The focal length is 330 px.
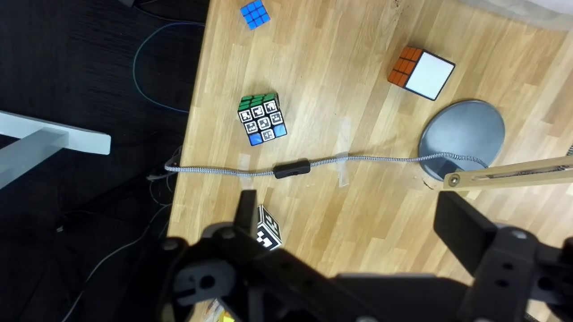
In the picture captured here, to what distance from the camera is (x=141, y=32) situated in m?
1.095

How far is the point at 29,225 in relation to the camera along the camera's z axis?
1.312m

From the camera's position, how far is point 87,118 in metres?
1.182

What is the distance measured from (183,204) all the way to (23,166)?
670 millimetres

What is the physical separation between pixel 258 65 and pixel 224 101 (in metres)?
0.075

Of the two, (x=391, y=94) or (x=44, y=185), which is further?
(x=44, y=185)

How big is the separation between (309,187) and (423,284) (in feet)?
1.561

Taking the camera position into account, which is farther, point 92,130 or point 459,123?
point 92,130

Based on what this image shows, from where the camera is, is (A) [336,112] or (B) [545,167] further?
(A) [336,112]

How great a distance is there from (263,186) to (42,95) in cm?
102.5

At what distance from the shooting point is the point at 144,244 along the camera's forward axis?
142.0 cm

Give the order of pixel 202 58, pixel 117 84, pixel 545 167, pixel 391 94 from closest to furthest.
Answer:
pixel 545 167, pixel 202 58, pixel 391 94, pixel 117 84

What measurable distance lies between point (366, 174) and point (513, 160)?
27.3cm

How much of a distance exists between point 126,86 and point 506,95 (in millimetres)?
1119

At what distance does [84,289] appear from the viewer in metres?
1.474

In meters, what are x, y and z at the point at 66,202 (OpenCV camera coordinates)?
(-0.862, 0.157, 1.292)

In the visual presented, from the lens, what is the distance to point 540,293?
0.114 metres

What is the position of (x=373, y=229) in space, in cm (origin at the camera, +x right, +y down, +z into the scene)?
(16.4, 12.6, 62.0)

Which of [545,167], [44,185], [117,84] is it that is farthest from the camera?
[44,185]

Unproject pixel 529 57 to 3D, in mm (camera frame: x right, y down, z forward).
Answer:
(384, -166, 519)

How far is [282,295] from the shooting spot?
0.084 meters

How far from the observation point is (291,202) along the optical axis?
578mm

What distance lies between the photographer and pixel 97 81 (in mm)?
1136
